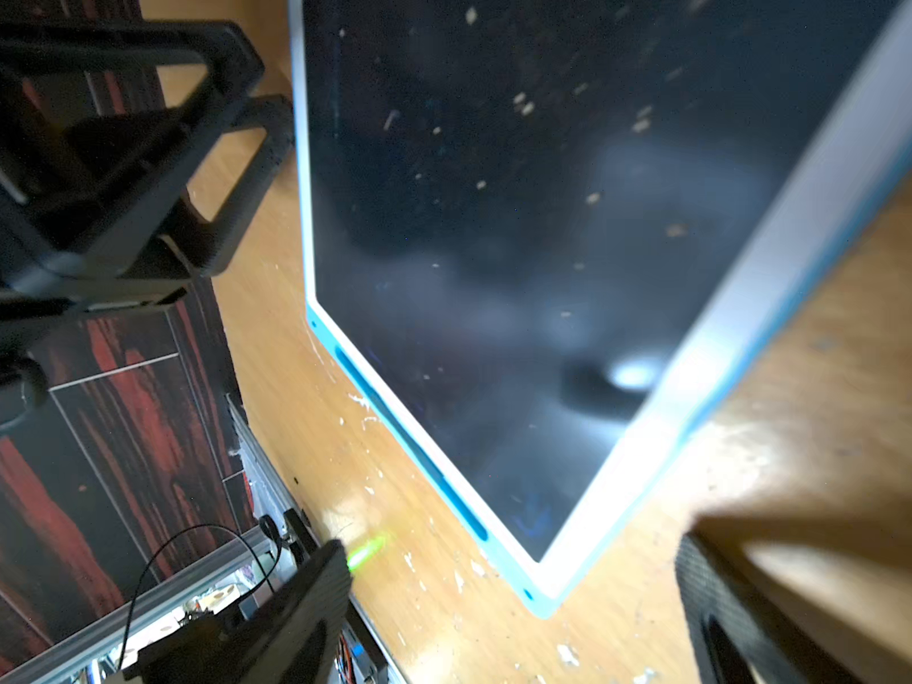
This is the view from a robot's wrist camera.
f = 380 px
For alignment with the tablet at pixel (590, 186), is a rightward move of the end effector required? yes
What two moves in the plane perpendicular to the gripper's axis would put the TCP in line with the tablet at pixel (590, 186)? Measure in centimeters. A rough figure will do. right by 2, up by 8
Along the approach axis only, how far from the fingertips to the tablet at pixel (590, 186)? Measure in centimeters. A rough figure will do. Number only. 2
